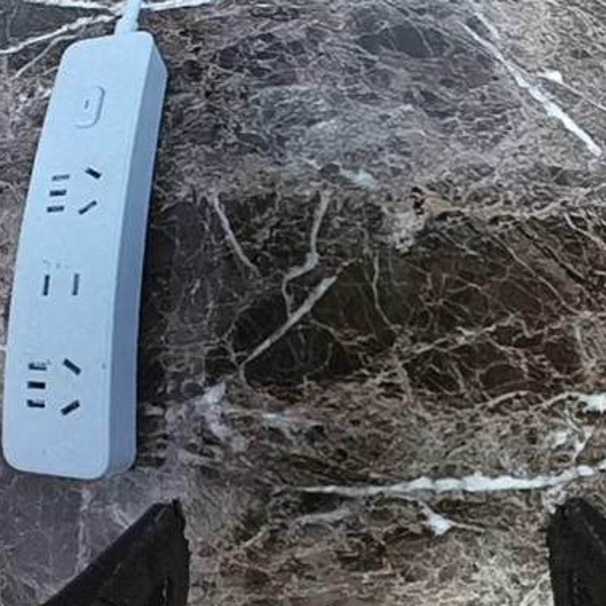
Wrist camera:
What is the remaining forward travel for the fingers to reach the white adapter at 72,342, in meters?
0.073 metres

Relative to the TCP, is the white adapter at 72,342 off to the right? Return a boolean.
false

